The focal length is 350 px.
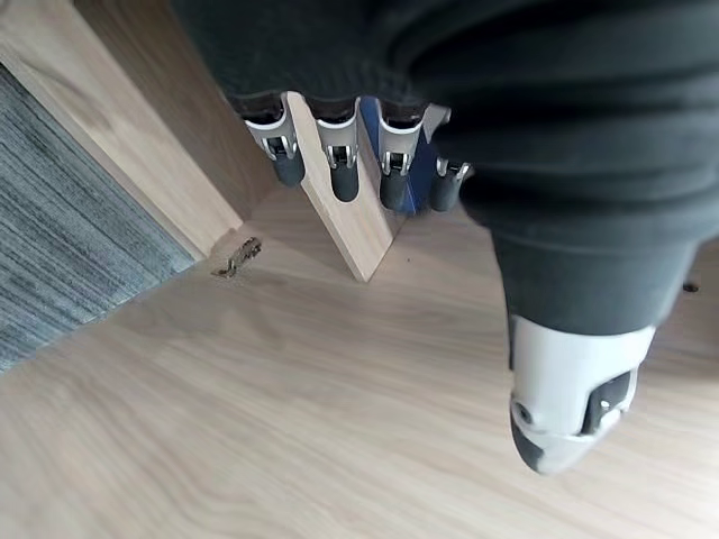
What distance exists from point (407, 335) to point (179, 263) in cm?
51.2

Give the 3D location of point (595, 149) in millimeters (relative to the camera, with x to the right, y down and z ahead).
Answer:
(29, -18, 45)

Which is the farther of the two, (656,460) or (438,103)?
(656,460)

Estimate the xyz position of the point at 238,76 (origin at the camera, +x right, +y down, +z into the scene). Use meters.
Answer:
(-0.029, -0.047, 0.079)

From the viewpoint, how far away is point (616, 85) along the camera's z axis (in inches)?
1.66

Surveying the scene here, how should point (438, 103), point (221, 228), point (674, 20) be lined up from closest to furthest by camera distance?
point (674, 20)
point (438, 103)
point (221, 228)

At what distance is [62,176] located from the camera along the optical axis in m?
0.548

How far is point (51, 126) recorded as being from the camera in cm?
52.6

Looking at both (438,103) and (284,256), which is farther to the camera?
(284,256)

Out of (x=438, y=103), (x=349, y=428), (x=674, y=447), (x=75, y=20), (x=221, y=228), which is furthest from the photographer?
(x=221, y=228)

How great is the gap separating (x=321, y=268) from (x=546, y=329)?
486 millimetres

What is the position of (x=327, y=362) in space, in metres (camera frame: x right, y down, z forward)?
(-0.053, 0.095, 0.449)

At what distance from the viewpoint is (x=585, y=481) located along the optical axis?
29.9cm

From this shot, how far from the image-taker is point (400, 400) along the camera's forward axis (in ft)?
1.279

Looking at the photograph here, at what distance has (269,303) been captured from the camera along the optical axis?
541 mm

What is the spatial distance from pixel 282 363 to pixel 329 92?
43.4cm

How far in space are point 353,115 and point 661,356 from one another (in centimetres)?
35.1

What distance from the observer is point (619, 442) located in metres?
0.303

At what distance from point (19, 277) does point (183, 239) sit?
0.781ft

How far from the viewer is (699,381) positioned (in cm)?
30.2

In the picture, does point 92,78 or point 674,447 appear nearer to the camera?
point 674,447

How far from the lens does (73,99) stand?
19.27 inches

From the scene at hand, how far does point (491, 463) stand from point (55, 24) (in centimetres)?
74.8
